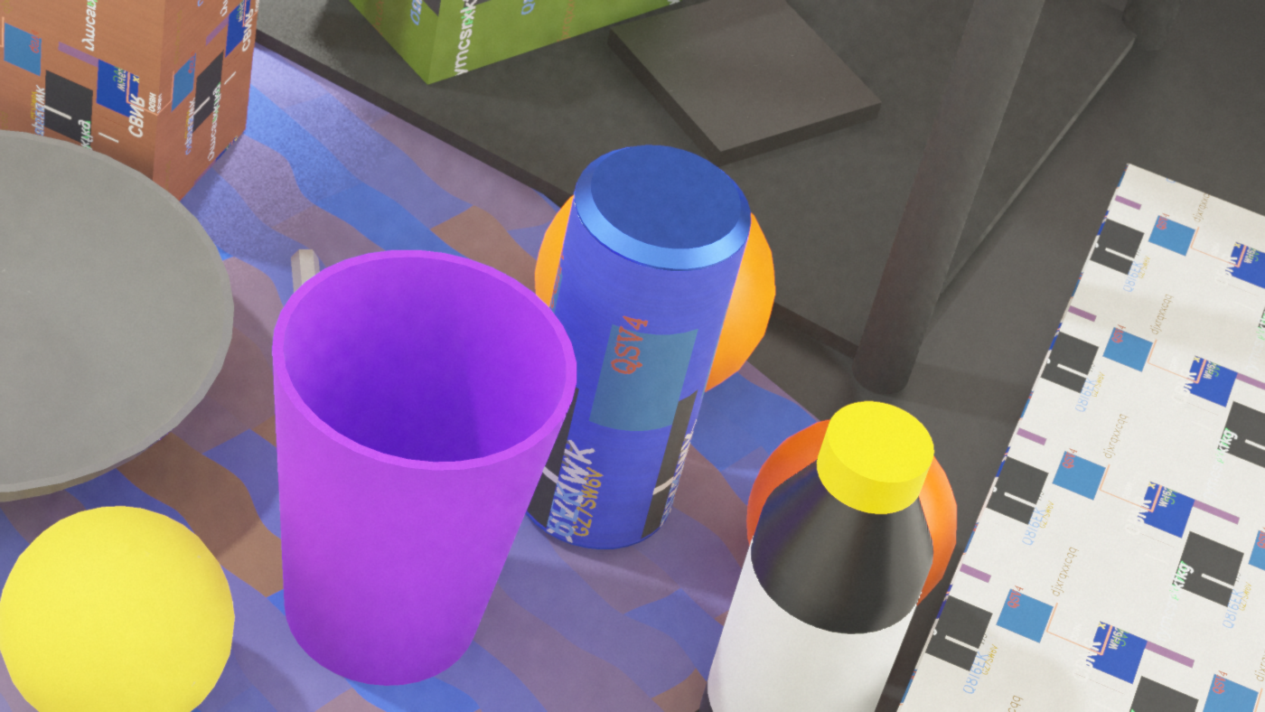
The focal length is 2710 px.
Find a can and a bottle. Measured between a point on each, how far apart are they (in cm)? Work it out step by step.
Can: at (637, 337), depth: about 80.1 cm
Bottle: at (830, 574), depth: about 75.3 cm
Offset across the image: about 8.5 cm
Depth offset = 80.1 - 75.3 = 4.8 cm
Total distance = sqrt(offset across the image^2 + depth offset^2) = sqrt(8.5^2 + 4.8^2) = 9.8 cm
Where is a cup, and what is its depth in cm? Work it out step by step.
Pixel: (411, 393)
Opposite edges: (419, 251), (438, 673)
Apparent size = sqrt((438 - 419)^2 + (673 - 251)^2) = 422 px
Physical size: about 13.1 cm
Depth = focal length * physical size / apparent size = 2710 * 13.1 / 422 = 84.1 cm
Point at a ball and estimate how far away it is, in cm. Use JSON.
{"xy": [116, 615], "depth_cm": 74.6}
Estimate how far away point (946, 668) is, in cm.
79.6
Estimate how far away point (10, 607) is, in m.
0.758
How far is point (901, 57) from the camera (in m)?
1.074
